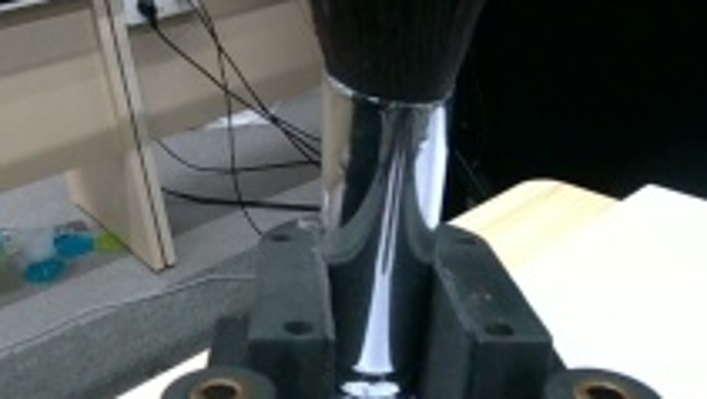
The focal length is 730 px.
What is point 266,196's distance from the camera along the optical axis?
6.773 ft

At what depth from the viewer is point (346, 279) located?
0.297 ft

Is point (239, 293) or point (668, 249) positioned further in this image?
point (239, 293)

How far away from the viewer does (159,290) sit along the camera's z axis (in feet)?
5.67

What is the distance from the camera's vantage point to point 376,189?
8.6cm

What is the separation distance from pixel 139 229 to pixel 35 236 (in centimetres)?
40.0

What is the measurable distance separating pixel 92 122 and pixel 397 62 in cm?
155.8

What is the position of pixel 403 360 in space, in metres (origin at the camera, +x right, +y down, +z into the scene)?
(0.006, 0.021, 0.094)

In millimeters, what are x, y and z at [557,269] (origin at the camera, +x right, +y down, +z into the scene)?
(126, 44, 458)

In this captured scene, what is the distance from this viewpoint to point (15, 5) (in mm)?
895

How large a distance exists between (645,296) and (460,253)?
1.209 ft

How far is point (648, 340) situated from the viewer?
39.4cm

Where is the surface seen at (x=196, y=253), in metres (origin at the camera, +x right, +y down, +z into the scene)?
(-0.409, 0.139, 1.858)

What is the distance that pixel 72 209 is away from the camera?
208.6 cm

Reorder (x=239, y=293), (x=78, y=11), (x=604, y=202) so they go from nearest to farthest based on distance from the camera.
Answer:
1. (x=604, y=202)
2. (x=78, y=11)
3. (x=239, y=293)

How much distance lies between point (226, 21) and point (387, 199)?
63.10 inches

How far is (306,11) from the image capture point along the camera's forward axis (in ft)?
5.69

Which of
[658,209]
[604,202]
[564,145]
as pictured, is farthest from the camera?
[564,145]

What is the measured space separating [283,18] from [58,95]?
544 mm

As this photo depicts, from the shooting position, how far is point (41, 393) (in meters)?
1.43

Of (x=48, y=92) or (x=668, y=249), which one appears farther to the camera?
(x=48, y=92)
